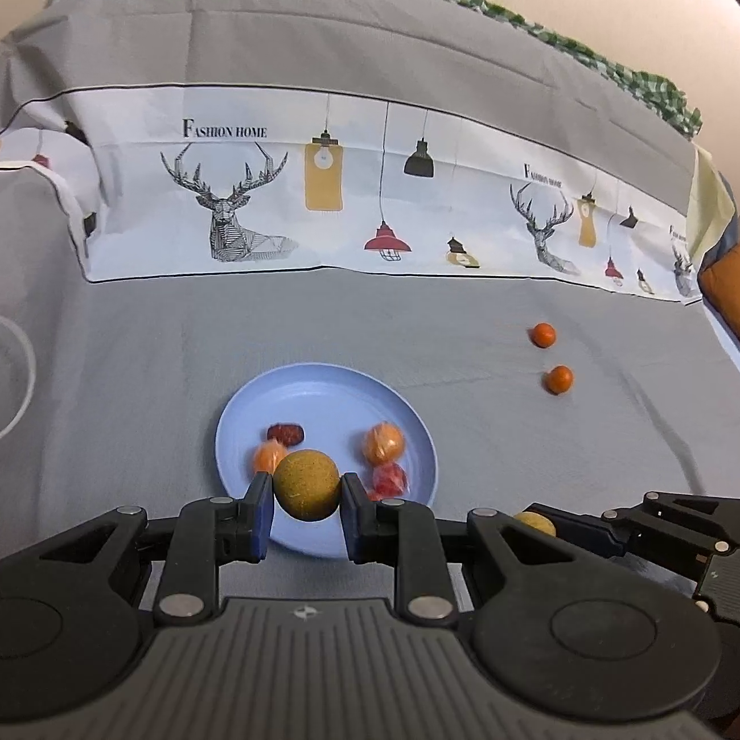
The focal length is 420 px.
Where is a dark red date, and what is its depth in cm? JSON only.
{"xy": [286, 434], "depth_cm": 37.0}
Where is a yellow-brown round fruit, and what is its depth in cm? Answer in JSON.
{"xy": [307, 484], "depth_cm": 13.2}
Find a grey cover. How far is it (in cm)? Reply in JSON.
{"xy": [122, 342], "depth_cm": 42.9}
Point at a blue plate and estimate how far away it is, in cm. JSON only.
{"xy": [321, 393], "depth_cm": 41.9}
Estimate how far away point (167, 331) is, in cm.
45.2
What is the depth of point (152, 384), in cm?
40.0
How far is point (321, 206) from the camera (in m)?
0.613
